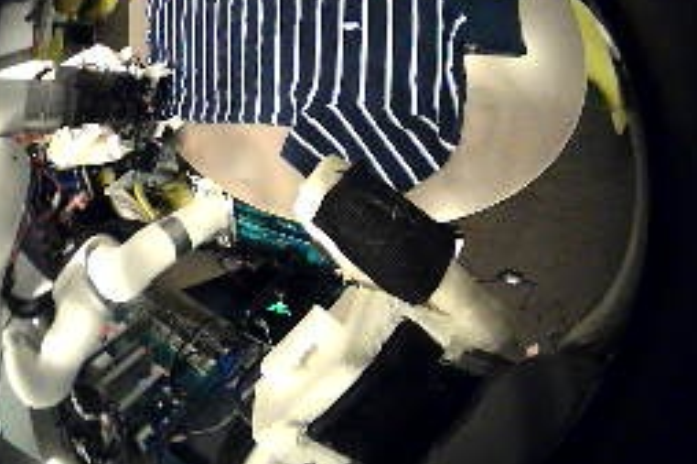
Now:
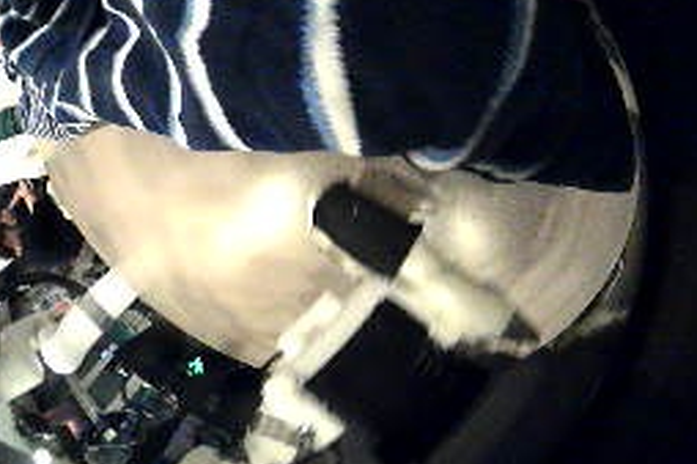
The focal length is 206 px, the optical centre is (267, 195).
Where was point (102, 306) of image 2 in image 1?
[184, 225]
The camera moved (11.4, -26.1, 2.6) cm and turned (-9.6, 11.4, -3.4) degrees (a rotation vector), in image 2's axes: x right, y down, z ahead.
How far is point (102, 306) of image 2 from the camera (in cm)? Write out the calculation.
Same point in image 1: (184, 225)
Lens distortion: too large to triangulate
Depth ≈ 34.5 cm
